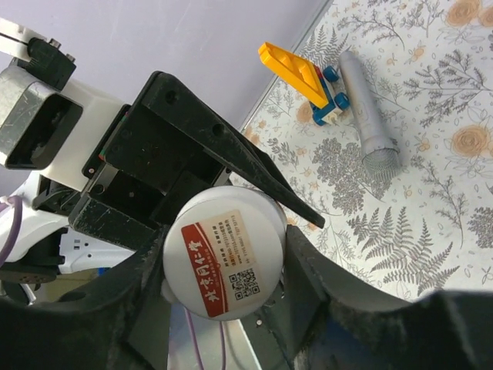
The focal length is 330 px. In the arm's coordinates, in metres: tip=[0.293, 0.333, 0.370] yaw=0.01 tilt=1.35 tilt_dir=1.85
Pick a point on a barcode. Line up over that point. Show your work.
Barcode: at (243, 279)
Where the gripper would land: (486, 276)
Error right in the picture ~ 0.028 m (measured in the arm's xy plane; from this camera angle, the point appears left of the landing spot)
Error up in the picture ~ -0.024 m
Picture right, in the arm's axes = (cos(yaw), sin(yaw)) = (cos(0.01), sin(0.01)) = (1.000, 0.010)
Picture up, in the arm's axes = (-sin(yaw), cos(yaw)) = (-0.010, 1.000)
Move = error right * picture right + error up * picture up = 0.028 * (1.000, 0.010) + (-0.024) * (-0.010, 1.000) = (0.028, -0.024) m
Goal = tip + move = (0.293, 0.333) + (0.028, -0.024) = (0.321, 0.309) m
Length of the move = sqrt(0.028**2 + (-0.024)**2) = 0.037 m
Lined up already (within 0.02 m)? 0.037 >= 0.02, so no
